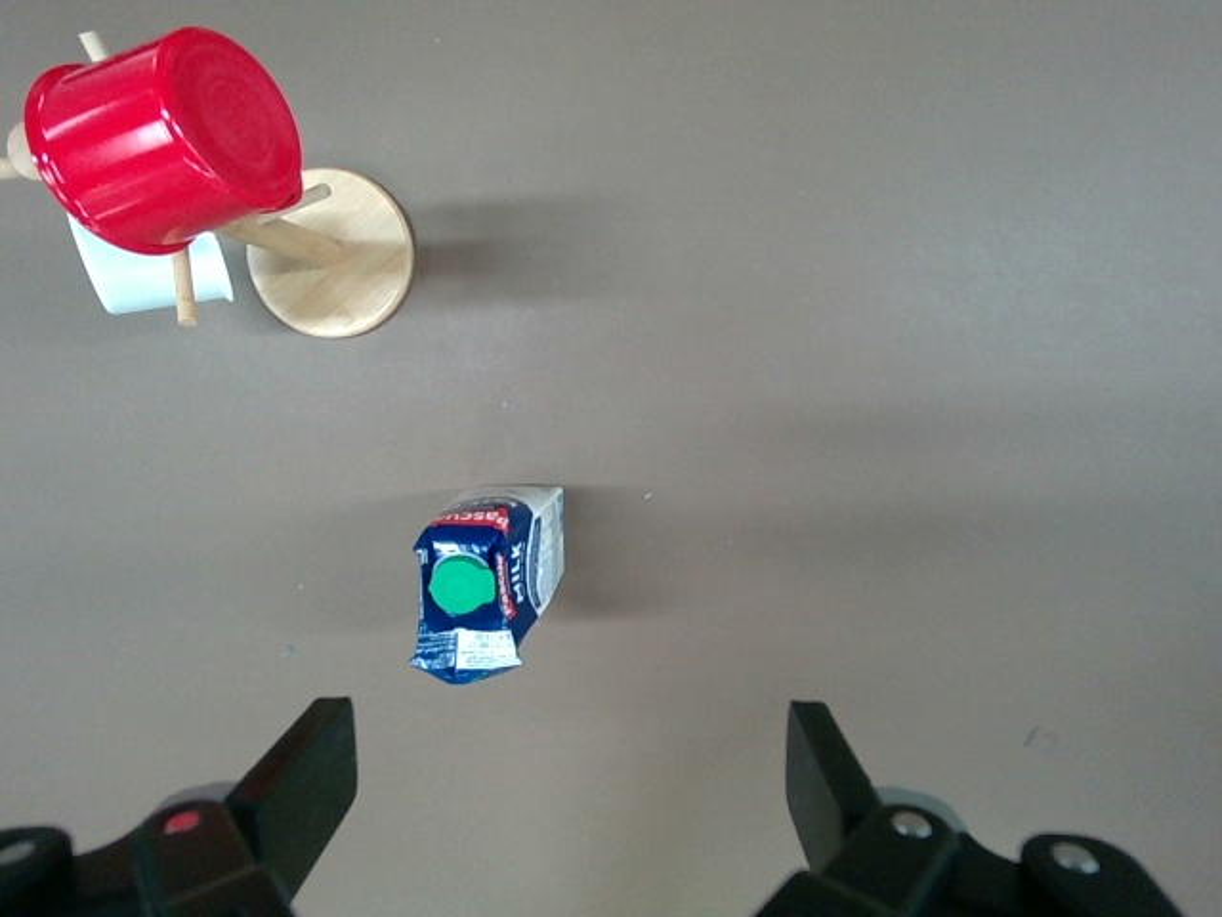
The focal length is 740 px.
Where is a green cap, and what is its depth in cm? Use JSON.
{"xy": [464, 583], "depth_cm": 40.3}
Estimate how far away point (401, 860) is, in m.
0.643
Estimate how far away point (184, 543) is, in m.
0.603
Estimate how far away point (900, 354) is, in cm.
57.1
